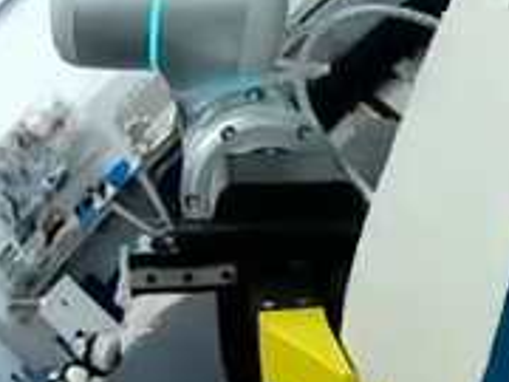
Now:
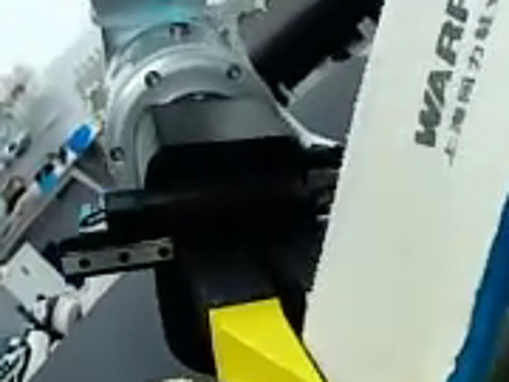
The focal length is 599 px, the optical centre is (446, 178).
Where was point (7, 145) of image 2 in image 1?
[46, 178]
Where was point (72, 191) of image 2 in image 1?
[111, 224]
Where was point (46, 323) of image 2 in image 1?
[85, 359]
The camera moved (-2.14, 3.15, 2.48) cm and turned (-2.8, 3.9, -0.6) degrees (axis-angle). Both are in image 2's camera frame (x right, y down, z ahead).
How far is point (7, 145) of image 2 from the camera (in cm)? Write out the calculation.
Match in image 1: (46, 178)
Lens distortion: too large to triangulate
Depth ≈ 380.1 cm
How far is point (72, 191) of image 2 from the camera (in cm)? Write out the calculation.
Match in image 1: (111, 224)
Lens distortion: too large to triangulate
Depth ≈ 380.4 cm
